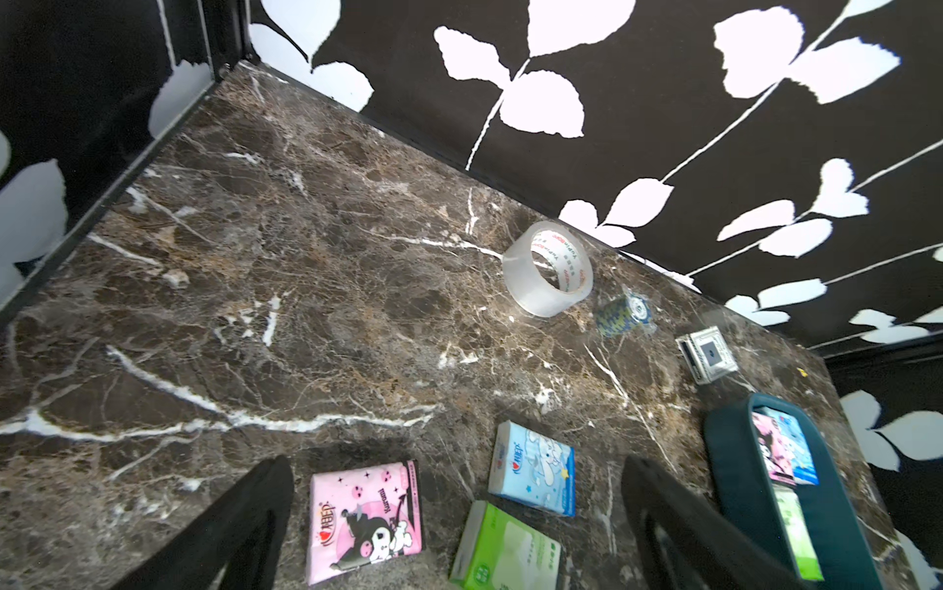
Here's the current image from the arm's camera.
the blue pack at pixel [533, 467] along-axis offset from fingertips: 122 millimeters
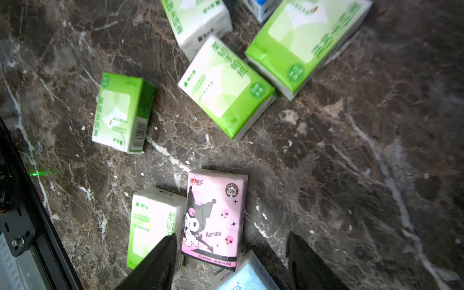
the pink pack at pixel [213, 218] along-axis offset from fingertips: 38 millimeters
